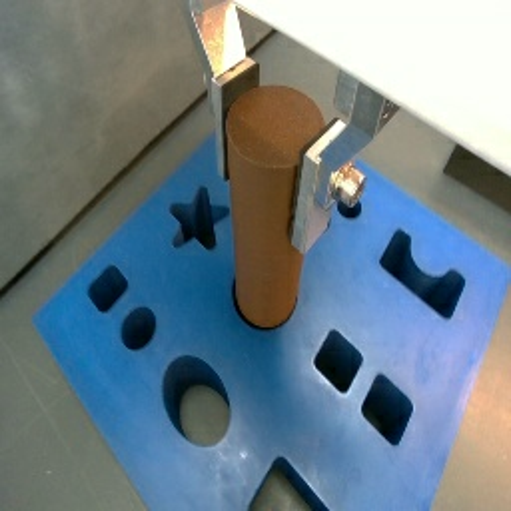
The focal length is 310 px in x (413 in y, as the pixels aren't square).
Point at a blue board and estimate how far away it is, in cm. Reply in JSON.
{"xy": [360, 400], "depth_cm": 17.8}
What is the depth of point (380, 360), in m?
0.187
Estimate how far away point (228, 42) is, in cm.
13.5
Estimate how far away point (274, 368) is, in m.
0.187
